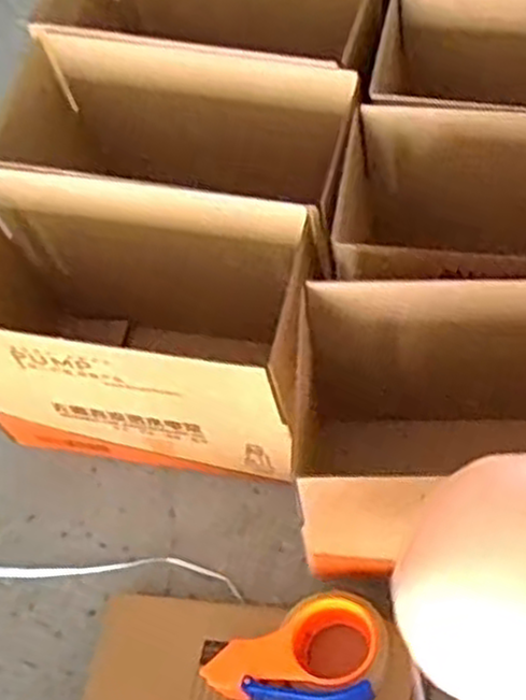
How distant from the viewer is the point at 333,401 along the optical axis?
31.79 inches

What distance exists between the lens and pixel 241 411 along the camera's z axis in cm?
75.2

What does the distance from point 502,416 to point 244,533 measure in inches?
11.62

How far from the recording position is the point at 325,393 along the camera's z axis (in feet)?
2.638

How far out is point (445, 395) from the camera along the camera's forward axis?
31.47 inches

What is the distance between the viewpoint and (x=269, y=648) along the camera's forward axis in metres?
0.679

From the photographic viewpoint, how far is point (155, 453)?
868 millimetres

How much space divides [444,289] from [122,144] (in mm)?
523

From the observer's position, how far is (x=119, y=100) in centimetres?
103.1

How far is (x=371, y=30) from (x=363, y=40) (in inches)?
0.61

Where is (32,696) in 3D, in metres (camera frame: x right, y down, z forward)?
(-0.226, 0.343, 0.787)

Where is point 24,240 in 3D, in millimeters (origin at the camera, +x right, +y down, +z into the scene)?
(-232, -97, 922)

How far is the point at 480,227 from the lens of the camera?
867 millimetres

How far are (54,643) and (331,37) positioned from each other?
743 millimetres

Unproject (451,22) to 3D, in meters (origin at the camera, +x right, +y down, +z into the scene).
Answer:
(0.209, -0.339, 0.932)

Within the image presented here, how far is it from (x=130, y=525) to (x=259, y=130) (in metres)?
0.481

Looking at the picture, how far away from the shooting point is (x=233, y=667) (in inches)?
26.55
